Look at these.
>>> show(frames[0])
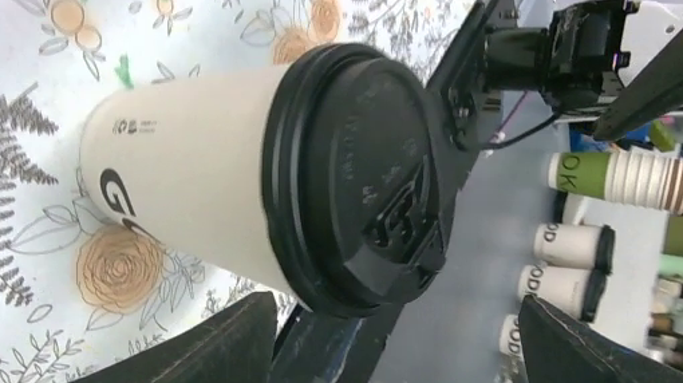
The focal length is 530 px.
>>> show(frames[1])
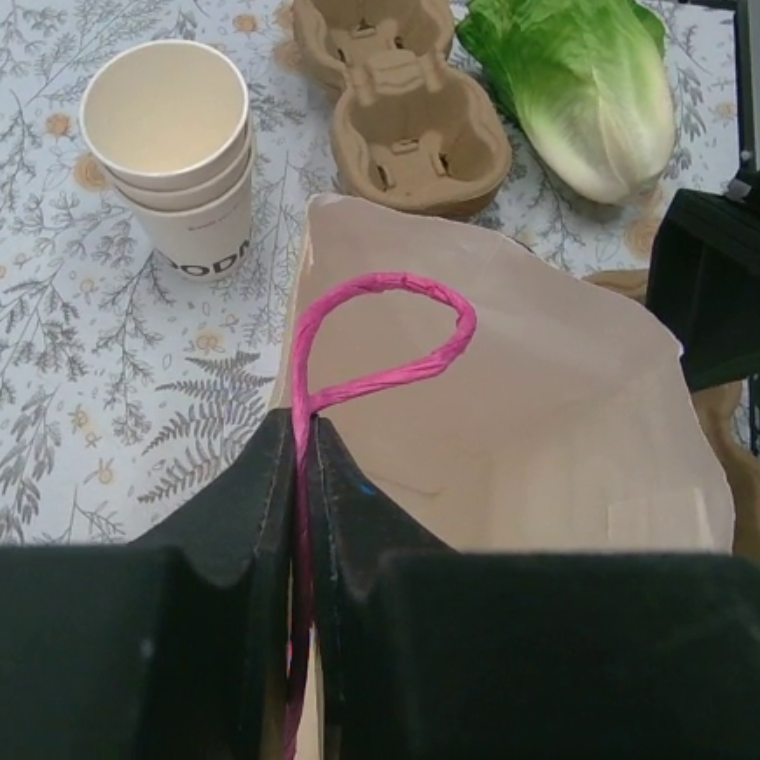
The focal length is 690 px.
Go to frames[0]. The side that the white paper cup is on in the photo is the right.
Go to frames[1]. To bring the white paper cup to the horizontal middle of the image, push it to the right.
